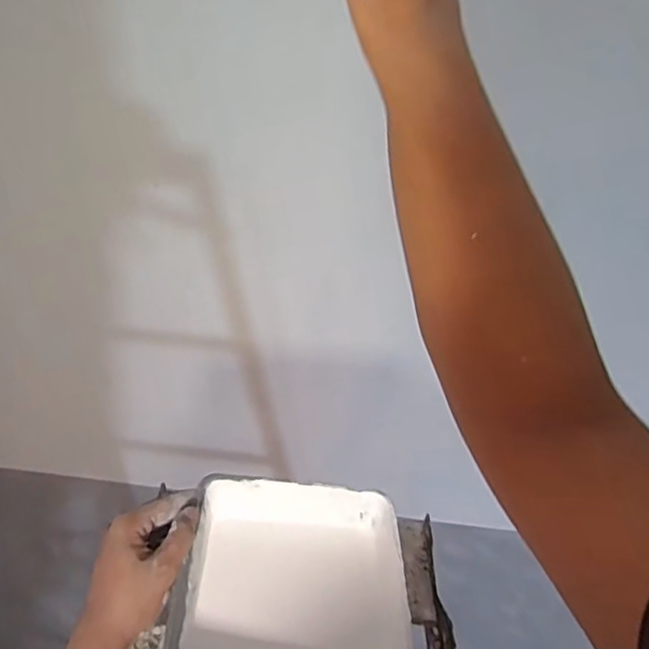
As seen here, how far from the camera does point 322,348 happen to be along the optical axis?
1241 millimetres

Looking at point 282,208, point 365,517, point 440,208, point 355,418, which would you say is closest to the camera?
point 440,208

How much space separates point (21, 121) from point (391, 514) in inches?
43.02

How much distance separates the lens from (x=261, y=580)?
2.027 feet

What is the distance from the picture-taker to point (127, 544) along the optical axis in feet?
1.730

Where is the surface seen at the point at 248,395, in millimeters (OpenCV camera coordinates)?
(-187, 165, 1389)

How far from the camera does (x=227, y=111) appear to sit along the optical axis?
0.981 m

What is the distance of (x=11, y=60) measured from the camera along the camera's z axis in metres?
1.048

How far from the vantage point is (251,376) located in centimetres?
133.9

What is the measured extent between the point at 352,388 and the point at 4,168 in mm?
931

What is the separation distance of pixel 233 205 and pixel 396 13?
83.2cm

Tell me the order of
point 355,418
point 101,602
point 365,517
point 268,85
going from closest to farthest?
point 101,602 → point 365,517 → point 268,85 → point 355,418

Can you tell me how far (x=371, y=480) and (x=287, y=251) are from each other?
58.2 centimetres

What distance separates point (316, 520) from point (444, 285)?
0.390m

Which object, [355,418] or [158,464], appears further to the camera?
[158,464]

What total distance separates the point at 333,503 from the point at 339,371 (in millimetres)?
630

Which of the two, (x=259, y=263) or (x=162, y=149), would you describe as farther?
(x=259, y=263)

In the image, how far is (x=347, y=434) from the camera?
1361 millimetres

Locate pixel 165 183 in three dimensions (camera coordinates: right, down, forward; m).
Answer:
(-0.303, -0.269, 1.039)

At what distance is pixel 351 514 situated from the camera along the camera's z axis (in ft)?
2.098

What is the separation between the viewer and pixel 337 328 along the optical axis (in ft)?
3.927

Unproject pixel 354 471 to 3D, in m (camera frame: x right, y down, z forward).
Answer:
(0.056, 0.328, 1.397)
